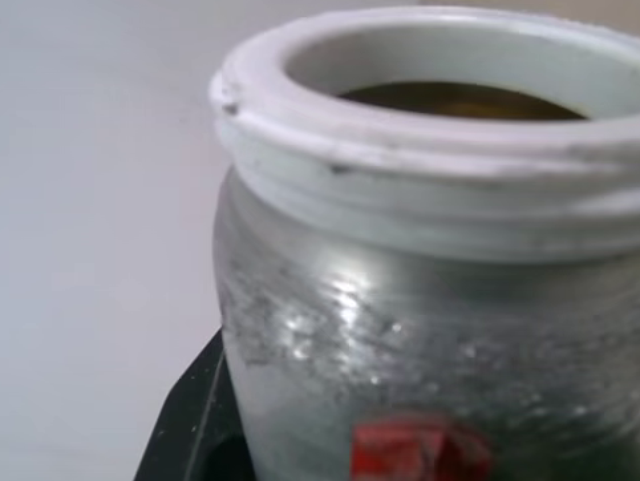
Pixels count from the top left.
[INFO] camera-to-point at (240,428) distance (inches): 2.4
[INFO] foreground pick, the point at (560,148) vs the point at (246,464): point at (246,464)
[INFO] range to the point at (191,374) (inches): 2.8
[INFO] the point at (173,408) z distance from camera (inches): 2.6
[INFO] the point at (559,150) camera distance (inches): 3.4
